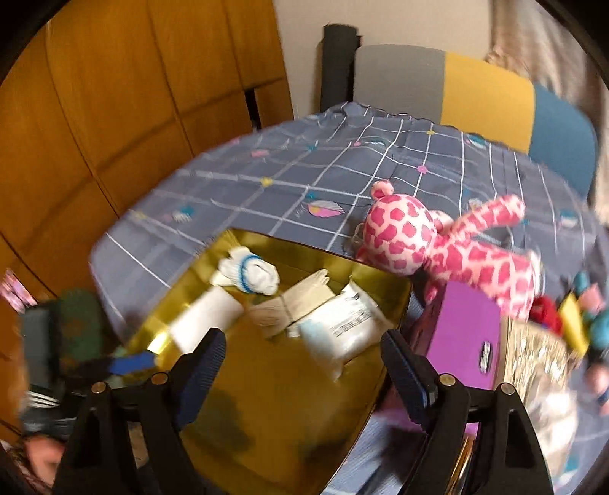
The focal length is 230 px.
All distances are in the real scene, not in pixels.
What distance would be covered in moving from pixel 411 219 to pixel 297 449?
0.27 meters

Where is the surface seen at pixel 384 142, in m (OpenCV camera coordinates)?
(0.225, -0.339, 0.548)

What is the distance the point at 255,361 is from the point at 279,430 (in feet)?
0.29

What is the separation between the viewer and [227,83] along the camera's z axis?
2.512 ft

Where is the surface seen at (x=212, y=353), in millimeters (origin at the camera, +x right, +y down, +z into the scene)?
(-40, 38, 92)

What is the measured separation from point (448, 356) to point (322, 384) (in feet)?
0.48

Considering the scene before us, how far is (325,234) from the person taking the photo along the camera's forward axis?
36.9cm

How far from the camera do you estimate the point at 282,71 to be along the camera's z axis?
3.231ft

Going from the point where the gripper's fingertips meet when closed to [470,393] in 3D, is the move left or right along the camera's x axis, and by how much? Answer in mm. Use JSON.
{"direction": "right", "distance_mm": 60}

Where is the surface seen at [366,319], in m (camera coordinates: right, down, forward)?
(0.071, 0.058, 0.247)

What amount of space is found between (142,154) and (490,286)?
96.4cm

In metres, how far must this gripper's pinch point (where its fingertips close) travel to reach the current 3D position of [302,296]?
0.14

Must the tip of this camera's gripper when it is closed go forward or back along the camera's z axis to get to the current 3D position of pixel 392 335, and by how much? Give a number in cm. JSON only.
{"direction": "back", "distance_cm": 3.1}

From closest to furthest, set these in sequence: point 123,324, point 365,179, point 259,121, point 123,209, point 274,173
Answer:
point 123,324, point 365,179, point 274,173, point 123,209, point 259,121

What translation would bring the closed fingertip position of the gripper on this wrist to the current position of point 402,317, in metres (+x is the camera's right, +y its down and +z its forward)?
(0.097, 0.014, 0.083)

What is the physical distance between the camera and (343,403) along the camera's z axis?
0.21 m

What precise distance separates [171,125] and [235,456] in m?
0.97

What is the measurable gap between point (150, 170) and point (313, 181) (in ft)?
2.10

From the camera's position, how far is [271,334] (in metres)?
0.26

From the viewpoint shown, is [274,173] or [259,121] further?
[259,121]

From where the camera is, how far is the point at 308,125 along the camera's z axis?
2.345 feet

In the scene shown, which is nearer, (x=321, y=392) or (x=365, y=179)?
(x=321, y=392)

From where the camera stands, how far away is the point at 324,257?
28.3cm

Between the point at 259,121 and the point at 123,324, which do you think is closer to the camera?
the point at 123,324

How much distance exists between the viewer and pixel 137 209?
0.55m

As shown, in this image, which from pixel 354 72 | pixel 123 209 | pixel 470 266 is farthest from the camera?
pixel 354 72

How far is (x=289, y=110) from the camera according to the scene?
1.17 meters
